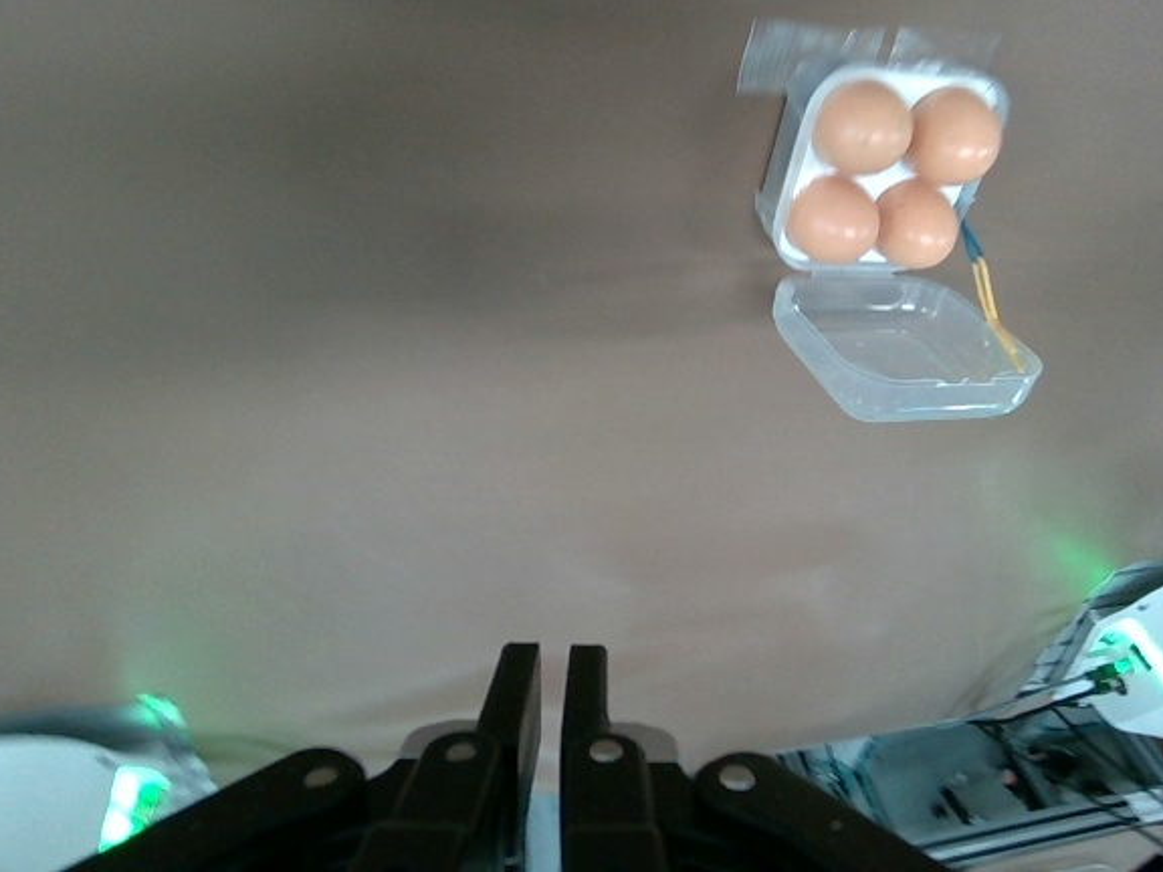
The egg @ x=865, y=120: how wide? 4.4 cm.
